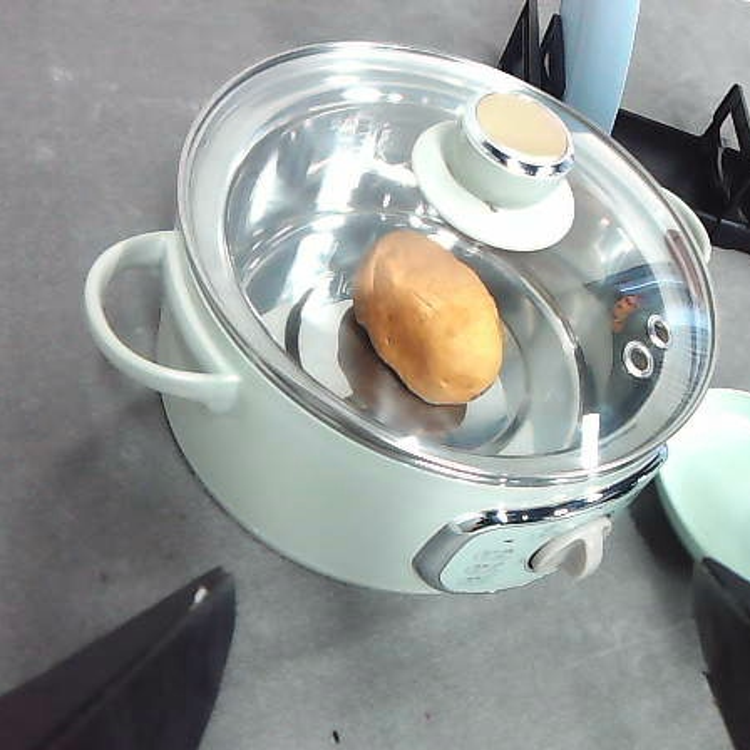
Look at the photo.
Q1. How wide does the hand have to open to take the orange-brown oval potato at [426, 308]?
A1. 8.6 cm.

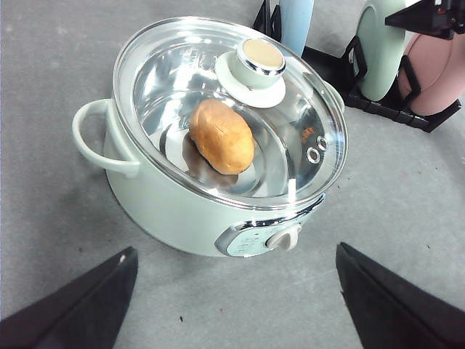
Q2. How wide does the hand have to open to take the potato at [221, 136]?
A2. 6.2 cm.

